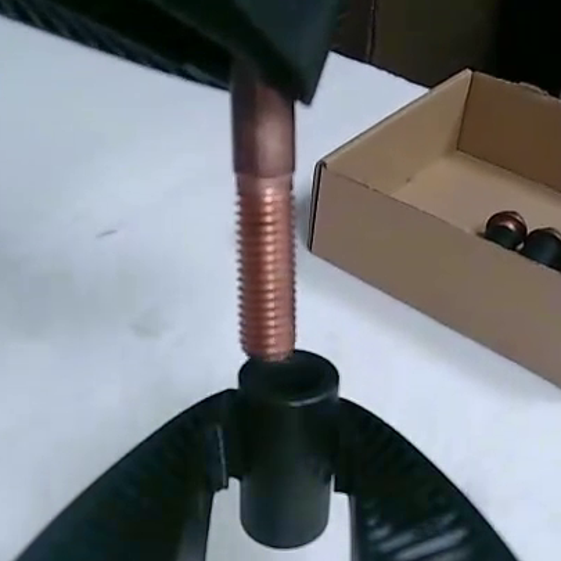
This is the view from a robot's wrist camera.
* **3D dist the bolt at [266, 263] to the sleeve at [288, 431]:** 0.035 meters
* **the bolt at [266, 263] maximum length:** 0.048 meters
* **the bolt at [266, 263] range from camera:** 0.108 meters
